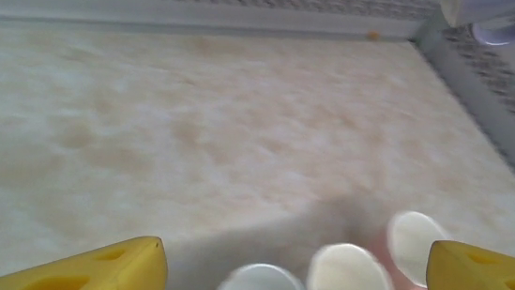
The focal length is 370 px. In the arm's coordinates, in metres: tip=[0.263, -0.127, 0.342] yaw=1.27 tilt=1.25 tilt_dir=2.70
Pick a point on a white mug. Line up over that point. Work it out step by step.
White mug: pixel (349, 285)
Spot straight below the gripper: below the image
Gap right in the image ~ 0.164 m
Gap up in the image ~ 0.101 m
Image right, in the arm's axes = (cos(yaw), sin(yaw)) = (cos(1.27), sin(1.27)) = (0.296, 0.955)
Image up, in the arm's axes = (-sin(yaw), cos(yaw)) = (-0.955, 0.296)
Move = gap right * image right + gap up * image up = 0.164 * (0.296, 0.955) + 0.101 * (-0.955, 0.296) = (-0.048, 0.187) m
Target = tip + move = (0.263, -0.127) + (-0.048, 0.187) = (0.215, 0.060) m
Distance to move = sqrt((-0.048)**2 + 0.187**2) = 0.193 m
Lined up to begin with (within 0.02 m)? 0.193 >= 0.02, so no
